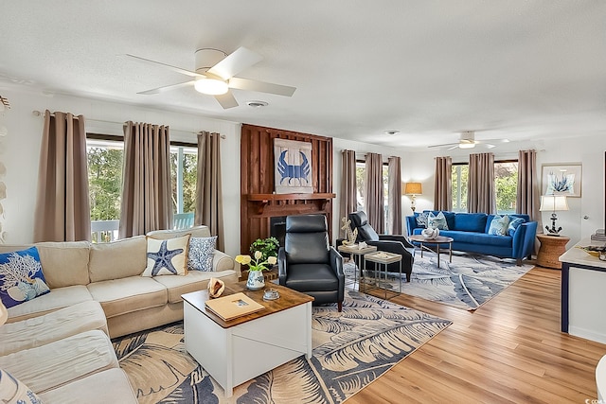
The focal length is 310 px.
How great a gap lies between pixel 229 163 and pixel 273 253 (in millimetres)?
1509

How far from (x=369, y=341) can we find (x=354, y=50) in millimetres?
2465

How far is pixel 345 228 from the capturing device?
15.9 ft

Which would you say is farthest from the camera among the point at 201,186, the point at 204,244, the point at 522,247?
the point at 522,247

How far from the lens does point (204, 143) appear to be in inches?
171

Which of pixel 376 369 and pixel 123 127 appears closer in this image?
pixel 376 369

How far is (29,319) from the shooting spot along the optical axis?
91.9 inches

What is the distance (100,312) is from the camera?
2.42 meters

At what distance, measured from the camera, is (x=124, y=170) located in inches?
146

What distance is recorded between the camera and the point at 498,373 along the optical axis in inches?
93.3

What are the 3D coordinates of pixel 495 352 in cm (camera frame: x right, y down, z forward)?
(165, 129, 266)

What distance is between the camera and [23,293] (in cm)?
257

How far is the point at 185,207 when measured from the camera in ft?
14.5

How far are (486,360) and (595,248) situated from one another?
186cm

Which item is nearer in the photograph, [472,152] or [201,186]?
[201,186]

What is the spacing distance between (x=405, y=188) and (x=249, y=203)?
14.6 ft

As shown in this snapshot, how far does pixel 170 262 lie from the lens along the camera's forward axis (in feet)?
11.2

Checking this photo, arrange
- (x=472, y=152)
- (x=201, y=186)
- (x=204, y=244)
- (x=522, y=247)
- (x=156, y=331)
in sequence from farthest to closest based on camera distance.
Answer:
(x=472, y=152) > (x=522, y=247) > (x=201, y=186) > (x=204, y=244) > (x=156, y=331)

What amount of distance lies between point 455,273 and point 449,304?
1481 mm

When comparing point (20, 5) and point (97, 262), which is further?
point (97, 262)

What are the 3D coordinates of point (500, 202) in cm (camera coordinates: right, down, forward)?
(431, 2, 680)

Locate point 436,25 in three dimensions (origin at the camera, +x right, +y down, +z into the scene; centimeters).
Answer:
(81, -108, 189)

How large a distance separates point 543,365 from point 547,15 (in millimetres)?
2506
